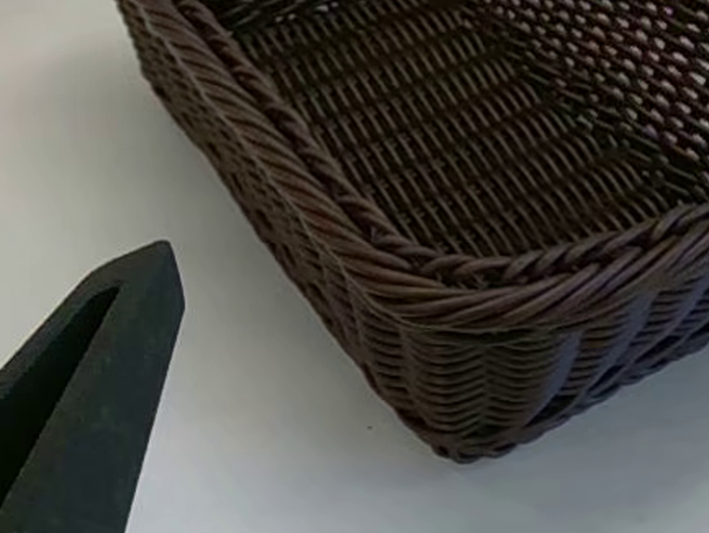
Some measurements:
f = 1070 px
Give me the range from the camera to the dark brown basket at <421, 291>. [inches] Roughly is fine. Just the number.
Answer: 11
From where this photo was taken, how far away is the spot at pixel <390, 515>, in inches? Roughly is fine. Just the number.
Answer: 13
What's the camera's distance to the spot at pixel <524, 519>, in inches? Roughly is fine. Just the number.
Answer: 13
From the camera's point of view, how much farther is the spot at pixel <339, 15> than the spot at pixel <254, 320>, in inches? Roughly is fine. Just the number.
Answer: 6
Let me know the depth of the spot at pixel <688, 389>. [inches] Roughly is fine. Just the number.
Answer: 15
Estimate the distance between the camera and the spot at pixel <452, 504>. [inches] Roughly is fine. Just the number.
Answer: 13
